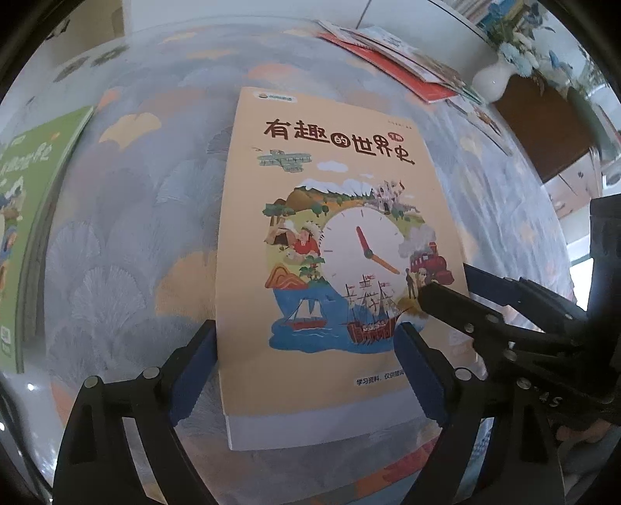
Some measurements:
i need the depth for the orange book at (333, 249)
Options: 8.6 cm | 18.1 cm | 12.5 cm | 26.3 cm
12.5 cm

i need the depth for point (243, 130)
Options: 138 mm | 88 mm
138 mm

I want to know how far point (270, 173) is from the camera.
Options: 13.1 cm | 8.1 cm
13.1 cm

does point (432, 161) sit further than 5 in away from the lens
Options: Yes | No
Yes

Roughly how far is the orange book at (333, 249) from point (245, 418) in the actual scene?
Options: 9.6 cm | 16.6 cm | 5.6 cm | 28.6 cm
9.6 cm

